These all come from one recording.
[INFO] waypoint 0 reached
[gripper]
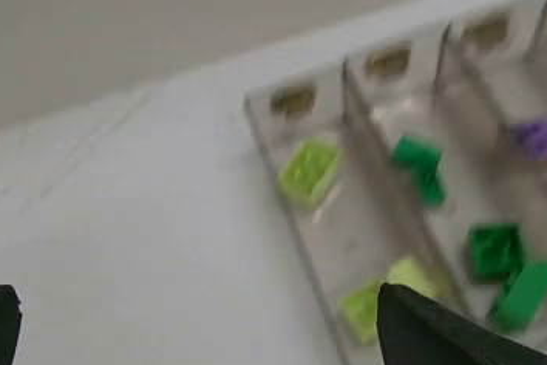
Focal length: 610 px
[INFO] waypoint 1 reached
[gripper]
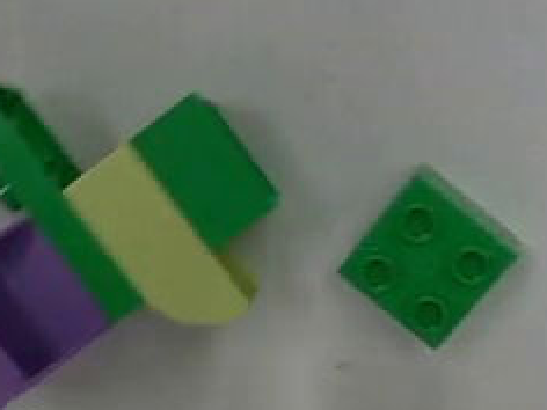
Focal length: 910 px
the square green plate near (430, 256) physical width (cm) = 3
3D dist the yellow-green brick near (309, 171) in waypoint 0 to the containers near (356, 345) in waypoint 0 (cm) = 14
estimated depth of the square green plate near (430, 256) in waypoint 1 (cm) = 22
